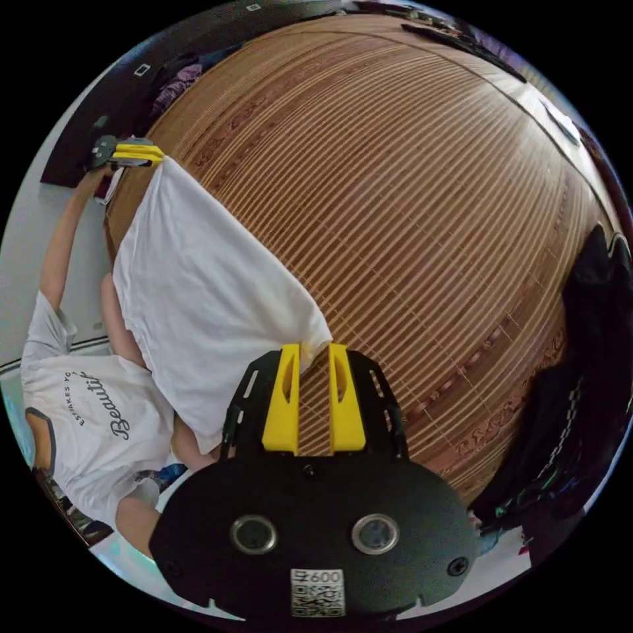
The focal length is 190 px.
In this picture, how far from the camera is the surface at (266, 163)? 0.186 metres
